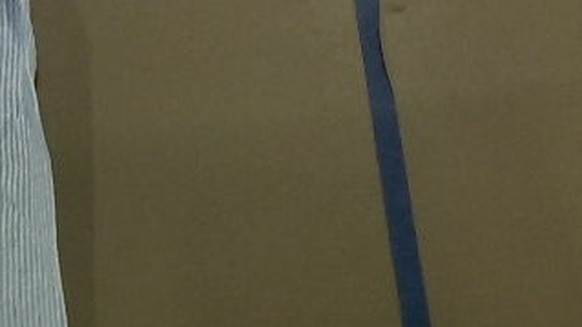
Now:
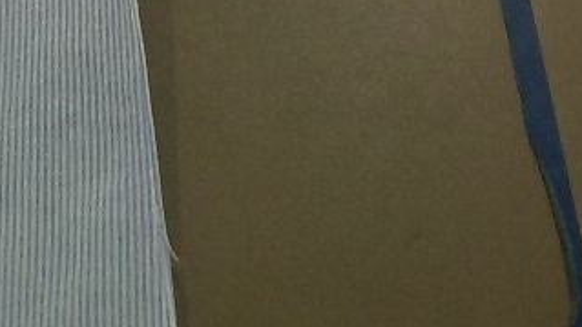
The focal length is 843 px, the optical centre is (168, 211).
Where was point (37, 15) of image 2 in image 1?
out of view
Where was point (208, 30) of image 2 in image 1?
[125, 280]
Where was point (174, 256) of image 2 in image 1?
out of view
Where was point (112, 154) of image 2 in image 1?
out of view
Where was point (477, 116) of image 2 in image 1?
out of view
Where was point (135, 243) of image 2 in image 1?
out of view
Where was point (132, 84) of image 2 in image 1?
out of view
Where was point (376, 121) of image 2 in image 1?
out of view
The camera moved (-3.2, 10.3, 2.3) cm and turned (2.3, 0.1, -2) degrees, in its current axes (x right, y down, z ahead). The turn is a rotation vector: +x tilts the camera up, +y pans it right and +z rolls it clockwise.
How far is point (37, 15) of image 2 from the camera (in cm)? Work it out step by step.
In image 1: out of view, so can't triangulate
Depth by eye ~ 30.9 cm
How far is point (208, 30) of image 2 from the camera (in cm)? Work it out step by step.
In image 1: (125, 280)
Lens distortion: small
Without the rotation = (125, 280) rotated by (-2.3, -0.1, 2) degrees = (120, 313)
Shift in y = 313 - 30 = 283 px
Pixels from centre = 313 - 211 = 102 px
Depth = (focal length * move down - pixels from centre * move ahead) / shift = (843 * 10.3 - 102 * 2.3) / 283 = (8682.9 - 234.6) / 283 = 8448.3 / 283 = 29.9 cm
